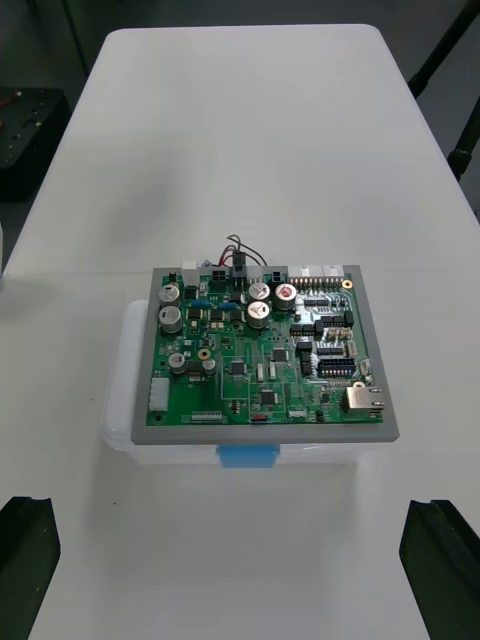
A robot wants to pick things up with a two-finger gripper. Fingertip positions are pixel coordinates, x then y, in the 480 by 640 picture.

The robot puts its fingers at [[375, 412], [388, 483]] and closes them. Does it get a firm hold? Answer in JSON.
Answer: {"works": false, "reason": "finger_hits_object"}

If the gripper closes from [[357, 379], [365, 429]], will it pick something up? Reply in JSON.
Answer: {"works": true}

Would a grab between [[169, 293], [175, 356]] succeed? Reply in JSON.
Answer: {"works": false, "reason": "blocked"}

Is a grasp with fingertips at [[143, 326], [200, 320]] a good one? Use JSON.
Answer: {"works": true}

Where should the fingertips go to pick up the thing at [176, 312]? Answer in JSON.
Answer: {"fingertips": [[148, 330], [195, 317]]}

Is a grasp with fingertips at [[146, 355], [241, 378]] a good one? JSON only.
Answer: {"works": true}

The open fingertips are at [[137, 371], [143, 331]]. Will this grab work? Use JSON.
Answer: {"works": false, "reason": "misses"}

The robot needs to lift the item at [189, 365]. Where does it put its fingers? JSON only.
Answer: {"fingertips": [[191, 387], [194, 345]]}

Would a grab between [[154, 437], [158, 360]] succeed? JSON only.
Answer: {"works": false, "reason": "blocked"}

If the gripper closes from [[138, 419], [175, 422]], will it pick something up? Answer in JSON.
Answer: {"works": false, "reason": "slips"}

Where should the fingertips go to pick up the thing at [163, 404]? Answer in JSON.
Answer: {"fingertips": [[137, 397], [183, 397]]}

